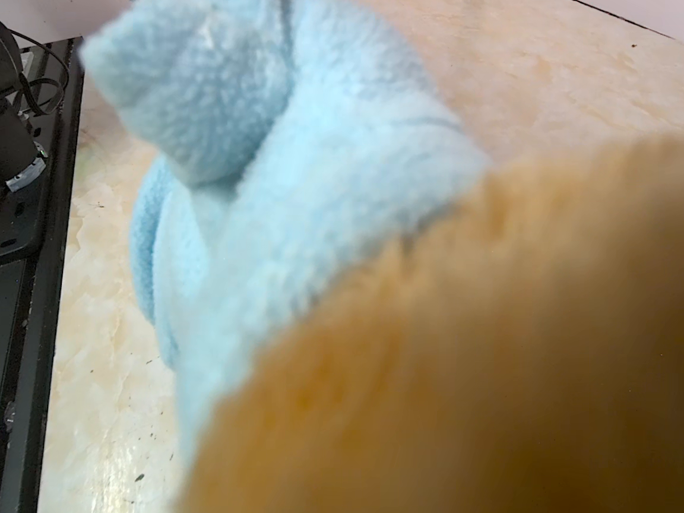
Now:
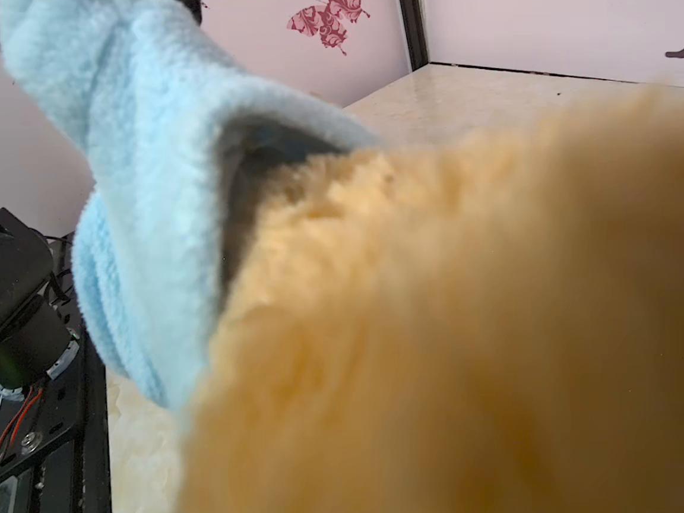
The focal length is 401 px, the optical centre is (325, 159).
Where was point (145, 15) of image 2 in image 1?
moved
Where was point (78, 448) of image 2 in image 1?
[30, 269]
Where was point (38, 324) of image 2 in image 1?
[1, 131]
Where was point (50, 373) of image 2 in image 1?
[10, 184]
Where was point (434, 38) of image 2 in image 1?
out of view
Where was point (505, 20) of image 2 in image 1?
out of view
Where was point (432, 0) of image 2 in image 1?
out of view
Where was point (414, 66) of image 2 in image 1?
out of view
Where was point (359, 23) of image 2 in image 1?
out of view
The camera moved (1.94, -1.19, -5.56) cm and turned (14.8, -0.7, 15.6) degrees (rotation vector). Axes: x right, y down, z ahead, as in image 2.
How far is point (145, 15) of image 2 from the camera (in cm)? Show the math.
Same point in image 1: it moved, so can't triangulate
Depth ≈ 8.7 cm
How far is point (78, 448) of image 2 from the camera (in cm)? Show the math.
Same point in image 1: (30, 269)
Lens distortion: small, but non-square pixels can throw off triangulation
Depth ≈ 31.5 cm
